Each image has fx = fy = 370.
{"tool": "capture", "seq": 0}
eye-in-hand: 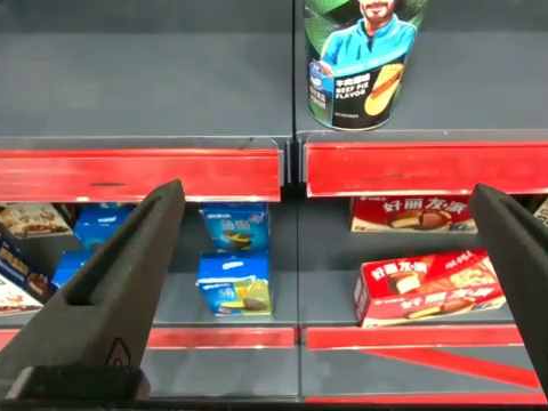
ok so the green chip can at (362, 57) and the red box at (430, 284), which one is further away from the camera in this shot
the red box
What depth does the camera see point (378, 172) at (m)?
0.286 m
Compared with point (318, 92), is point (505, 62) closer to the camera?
nope
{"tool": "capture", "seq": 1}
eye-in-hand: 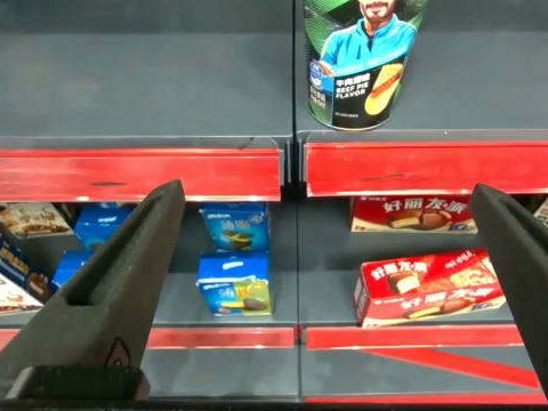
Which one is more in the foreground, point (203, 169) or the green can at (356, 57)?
the green can at (356, 57)
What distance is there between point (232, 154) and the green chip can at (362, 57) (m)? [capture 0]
0.113 m
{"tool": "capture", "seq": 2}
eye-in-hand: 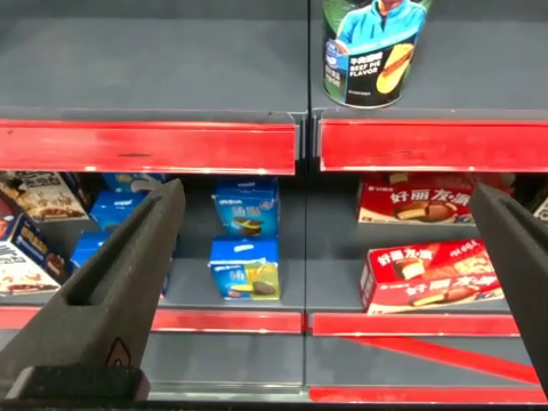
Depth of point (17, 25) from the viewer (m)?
0.375 m
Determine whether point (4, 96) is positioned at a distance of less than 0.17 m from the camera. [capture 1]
nope
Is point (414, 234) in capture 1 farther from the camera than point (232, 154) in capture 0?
yep
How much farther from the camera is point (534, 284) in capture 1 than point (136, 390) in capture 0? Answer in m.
0.020 m
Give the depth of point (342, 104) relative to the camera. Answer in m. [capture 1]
0.263 m
